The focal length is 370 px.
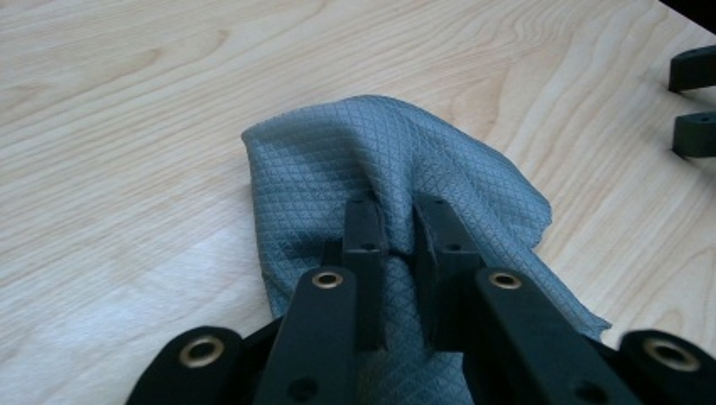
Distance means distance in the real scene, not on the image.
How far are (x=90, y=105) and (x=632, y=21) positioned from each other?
36.2 cm

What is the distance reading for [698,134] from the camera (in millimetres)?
189

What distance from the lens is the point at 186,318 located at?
0.363ft

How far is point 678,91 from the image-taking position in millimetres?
238

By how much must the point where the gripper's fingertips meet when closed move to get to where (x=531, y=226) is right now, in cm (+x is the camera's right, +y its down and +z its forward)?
(5.0, 0.1, 1.2)

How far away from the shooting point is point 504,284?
71mm

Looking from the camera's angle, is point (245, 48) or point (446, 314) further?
point (245, 48)

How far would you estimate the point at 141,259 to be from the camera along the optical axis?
0.12m

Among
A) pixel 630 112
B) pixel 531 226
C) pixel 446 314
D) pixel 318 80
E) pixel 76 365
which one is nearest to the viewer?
pixel 446 314

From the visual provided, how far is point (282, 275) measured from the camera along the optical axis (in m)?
0.10

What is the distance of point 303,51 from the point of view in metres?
0.18

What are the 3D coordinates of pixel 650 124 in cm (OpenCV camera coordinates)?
(17.2, -4.7, 21.4)

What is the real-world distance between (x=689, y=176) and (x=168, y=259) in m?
0.25

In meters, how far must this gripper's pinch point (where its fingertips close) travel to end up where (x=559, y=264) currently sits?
0.08

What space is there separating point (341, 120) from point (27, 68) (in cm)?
14.1

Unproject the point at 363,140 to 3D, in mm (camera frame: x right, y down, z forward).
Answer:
(1, -16, 96)

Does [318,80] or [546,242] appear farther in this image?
[318,80]

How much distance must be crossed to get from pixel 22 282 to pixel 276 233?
0.08 meters

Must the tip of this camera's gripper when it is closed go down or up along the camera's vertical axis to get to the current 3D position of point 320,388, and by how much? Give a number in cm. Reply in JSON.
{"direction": "down", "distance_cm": 1.7}

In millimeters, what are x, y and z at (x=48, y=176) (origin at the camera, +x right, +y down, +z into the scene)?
(-106, -9, 125)

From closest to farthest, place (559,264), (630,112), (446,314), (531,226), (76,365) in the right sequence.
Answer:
(446,314)
(76,365)
(531,226)
(559,264)
(630,112)

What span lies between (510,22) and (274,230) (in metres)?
0.23

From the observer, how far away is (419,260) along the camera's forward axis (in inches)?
3.44

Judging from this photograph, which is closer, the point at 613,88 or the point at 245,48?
the point at 245,48

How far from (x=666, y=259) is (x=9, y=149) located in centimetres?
26.4

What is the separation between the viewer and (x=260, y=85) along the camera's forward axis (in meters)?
0.17

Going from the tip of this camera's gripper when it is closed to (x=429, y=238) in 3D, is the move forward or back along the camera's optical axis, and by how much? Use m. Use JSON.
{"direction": "back", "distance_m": 0.033}
